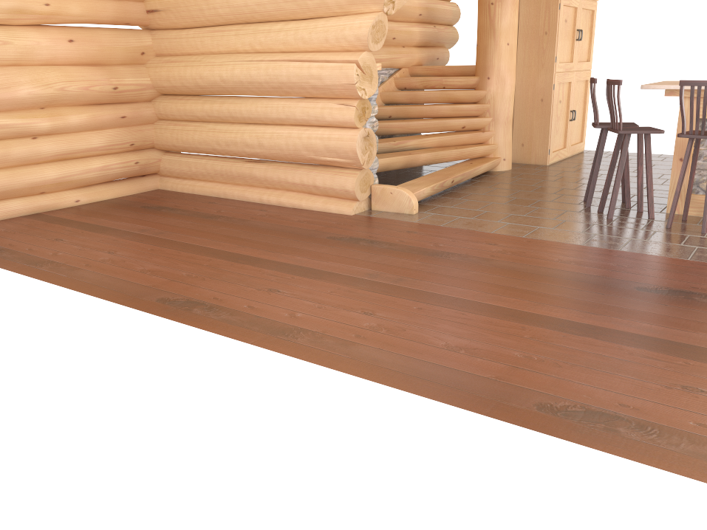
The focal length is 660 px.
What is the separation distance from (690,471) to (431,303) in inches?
79.9

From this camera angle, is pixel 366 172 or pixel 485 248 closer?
pixel 485 248

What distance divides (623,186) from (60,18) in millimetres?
6401

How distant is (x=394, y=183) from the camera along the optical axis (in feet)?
28.1

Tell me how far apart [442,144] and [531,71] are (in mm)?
2027

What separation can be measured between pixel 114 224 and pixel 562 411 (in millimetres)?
5100

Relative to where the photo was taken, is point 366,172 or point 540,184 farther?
point 540,184

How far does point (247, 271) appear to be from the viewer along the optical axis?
5046 millimetres

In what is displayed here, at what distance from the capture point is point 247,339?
3791mm

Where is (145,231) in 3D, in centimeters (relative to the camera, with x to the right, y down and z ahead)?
(-201, -33, 632)

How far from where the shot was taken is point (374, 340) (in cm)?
375

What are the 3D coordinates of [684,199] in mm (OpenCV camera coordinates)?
(3290, -650, 6555)

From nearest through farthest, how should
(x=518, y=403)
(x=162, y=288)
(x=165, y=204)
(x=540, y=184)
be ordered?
(x=518, y=403) < (x=162, y=288) < (x=165, y=204) < (x=540, y=184)

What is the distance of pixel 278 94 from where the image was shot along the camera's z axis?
279 inches

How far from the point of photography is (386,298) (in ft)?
14.5

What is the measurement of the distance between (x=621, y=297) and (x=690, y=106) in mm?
2383

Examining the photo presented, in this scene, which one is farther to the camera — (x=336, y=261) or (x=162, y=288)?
(x=336, y=261)

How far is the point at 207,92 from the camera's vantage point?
302 inches

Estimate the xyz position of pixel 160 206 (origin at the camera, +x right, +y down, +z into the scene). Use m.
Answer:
(-2.20, -0.67, 7.43)

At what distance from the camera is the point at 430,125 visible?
8.81m

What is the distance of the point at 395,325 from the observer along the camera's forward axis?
3.96 meters

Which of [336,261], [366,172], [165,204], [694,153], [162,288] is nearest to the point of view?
[162,288]

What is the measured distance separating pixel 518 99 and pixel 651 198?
3.86m
